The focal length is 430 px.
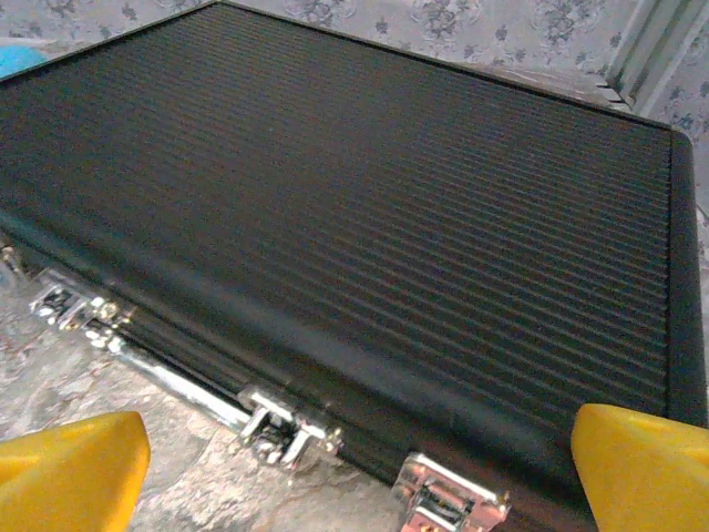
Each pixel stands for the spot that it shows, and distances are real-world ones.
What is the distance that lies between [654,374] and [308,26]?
252 mm

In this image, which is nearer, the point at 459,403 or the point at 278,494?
the point at 459,403

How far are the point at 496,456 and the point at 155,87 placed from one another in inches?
8.17

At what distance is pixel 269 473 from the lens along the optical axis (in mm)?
156

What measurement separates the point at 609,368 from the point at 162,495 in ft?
0.491

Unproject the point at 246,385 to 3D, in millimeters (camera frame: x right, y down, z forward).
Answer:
(-36, 38, 140)

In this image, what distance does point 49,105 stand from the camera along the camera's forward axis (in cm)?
18.4

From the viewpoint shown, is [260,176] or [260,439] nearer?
[260,439]

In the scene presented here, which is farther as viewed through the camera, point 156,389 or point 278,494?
point 156,389

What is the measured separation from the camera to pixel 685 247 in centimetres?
15.3

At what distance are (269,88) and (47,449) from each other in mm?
180

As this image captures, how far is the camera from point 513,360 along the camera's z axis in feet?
0.384

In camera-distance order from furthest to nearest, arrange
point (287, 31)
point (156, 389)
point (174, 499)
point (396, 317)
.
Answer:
point (287, 31), point (156, 389), point (174, 499), point (396, 317)

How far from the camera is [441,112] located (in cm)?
20.5

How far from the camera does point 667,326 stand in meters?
0.128

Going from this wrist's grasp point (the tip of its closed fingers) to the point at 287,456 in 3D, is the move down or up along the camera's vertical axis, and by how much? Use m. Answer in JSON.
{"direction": "down", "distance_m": 0.021}

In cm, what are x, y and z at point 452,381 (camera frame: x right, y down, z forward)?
(2.5, 3.0, 11.2)

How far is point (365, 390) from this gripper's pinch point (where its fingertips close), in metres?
0.021

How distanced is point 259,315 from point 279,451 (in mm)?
42

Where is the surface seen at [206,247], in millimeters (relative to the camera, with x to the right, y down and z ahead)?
(-48, -6, 138)

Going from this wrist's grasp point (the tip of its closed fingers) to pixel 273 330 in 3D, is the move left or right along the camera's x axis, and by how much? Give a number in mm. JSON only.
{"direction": "left", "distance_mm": 24}

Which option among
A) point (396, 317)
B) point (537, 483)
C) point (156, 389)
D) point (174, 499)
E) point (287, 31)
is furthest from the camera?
point (287, 31)

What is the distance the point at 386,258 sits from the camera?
14.0 cm

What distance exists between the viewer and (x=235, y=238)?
5.59 inches

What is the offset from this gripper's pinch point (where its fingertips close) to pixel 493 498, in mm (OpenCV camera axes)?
(32, 20, 10)

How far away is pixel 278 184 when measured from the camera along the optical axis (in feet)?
0.530

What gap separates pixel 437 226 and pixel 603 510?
0.094 meters
